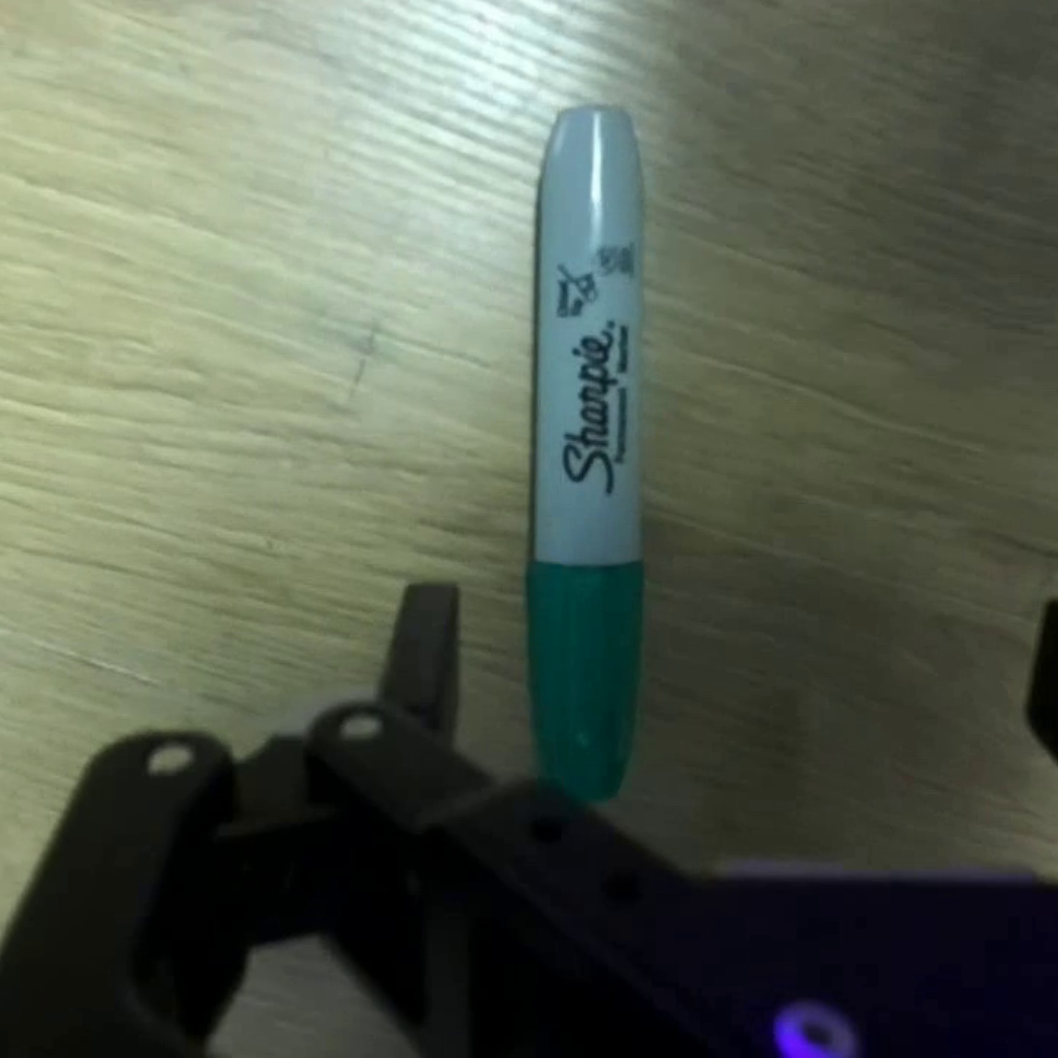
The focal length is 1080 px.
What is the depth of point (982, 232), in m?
0.227
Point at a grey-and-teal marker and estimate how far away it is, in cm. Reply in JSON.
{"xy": [589, 254], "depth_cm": 20.7}
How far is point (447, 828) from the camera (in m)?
0.095
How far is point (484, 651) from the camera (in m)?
0.239
